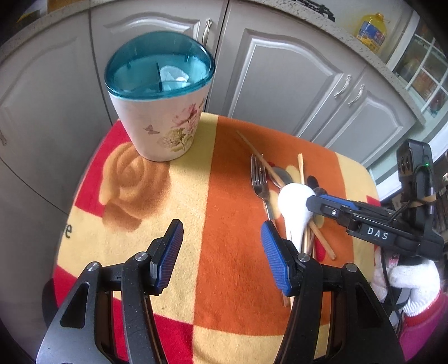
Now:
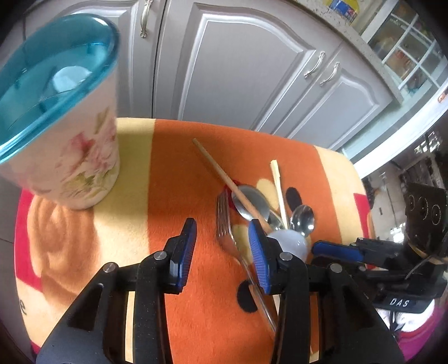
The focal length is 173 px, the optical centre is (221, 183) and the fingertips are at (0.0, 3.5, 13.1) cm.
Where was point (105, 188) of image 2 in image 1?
[183, 149]
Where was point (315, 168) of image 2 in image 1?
[332, 167]
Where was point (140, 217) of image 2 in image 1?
[205, 172]
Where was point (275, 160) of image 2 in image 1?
[300, 154]
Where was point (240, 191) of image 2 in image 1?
[273, 170]
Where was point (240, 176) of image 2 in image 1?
[275, 160]
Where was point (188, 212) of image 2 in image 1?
[237, 175]
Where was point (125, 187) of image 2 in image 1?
[195, 153]
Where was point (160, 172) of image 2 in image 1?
[221, 148]
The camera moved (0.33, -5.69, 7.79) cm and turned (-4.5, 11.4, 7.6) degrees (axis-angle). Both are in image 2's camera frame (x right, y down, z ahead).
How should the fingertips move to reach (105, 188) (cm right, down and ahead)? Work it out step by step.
Match in image 1: (183, 149)
Lens distortion: large, but it mostly cancels out here
Corrected for the turn = (183, 149) rotated by (4.5, -11.4, -7.6) degrees = (138, 140)
Shift in y = 140 − 188 = -48 px
Pixels from centre = 140 − 183 = -43 px
Depth = (focal length × move down − pixels from centre × move ahead) / shift = (173 × (-5.69) − (-43) × 7.79) / (-48) = (-984.37 − (-334.97)) / (-48) = -649.4 / (-48) = 13.5 cm
Right of the camera ≈ -10.9 cm
Down from the camera ≈ 0.5 cm
Offset = (right, down, depth) − fingertips = (-10.9, 0.5, 13.5) − (0.0, 3.5, 13.1) = (-10.9, -3.0, 0.4) cm
Would the fingertips close on that exact spot? no
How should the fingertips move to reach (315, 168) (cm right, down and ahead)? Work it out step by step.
Match in image 1: (332, 167)
Lens distortion: too large to triangulate
Estimated depth ≈ 24.8 cm
Right of the camera ≈ 15.1 cm
Down from the camera ≈ -2.3 cm
Offset = (right, down, depth) − fingertips = (15.1, -2.3, 24.8) − (0.0, 3.5, 13.1) = (15.1, -5.8, 11.7) cm
Would the fingertips close on that exact spot? no
